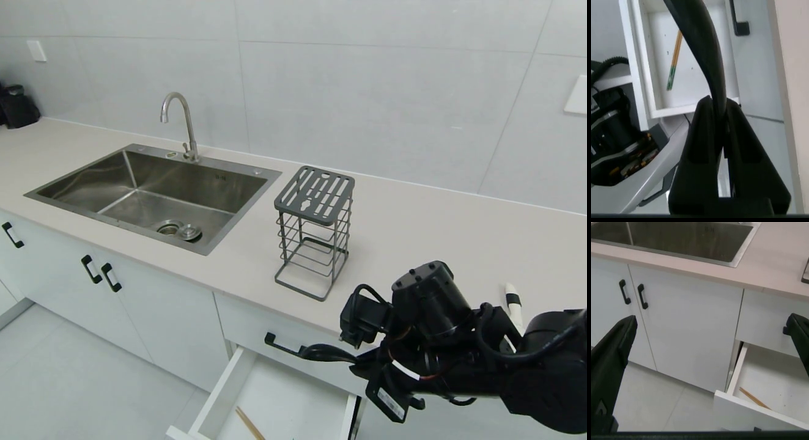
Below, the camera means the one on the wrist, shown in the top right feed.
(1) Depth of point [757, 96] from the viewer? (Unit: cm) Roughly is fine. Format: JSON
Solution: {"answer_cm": 32}
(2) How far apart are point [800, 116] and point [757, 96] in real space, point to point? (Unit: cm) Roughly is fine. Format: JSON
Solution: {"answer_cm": 13}
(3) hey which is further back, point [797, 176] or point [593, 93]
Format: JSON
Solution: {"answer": "point [593, 93]"}
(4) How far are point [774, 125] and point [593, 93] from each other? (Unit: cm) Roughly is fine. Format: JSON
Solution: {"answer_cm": 67}
